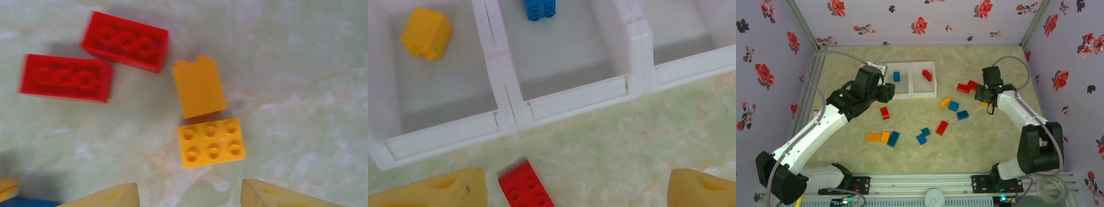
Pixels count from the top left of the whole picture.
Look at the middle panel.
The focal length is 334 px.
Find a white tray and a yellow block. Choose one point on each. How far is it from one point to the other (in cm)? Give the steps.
White tray: pixel (573, 103), depth ≈ 30.1 cm
Yellow block: pixel (426, 34), depth ≈ 32.6 cm
Difference in the image plane ≈ 15.9 cm
Depth difference = 32.6 - 30.1 = 2.5 cm
Distance = sqrt(difference in the image plane^2 + depth difference^2) = sqrt(15.9^2 + 2.5^2) = 16.1 cm
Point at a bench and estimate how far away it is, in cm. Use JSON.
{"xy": [641, 146], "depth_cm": 32.7}
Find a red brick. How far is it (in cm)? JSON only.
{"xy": [529, 198], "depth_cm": 28.7}
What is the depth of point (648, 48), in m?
0.29
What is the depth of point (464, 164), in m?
0.31
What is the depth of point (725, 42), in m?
0.35
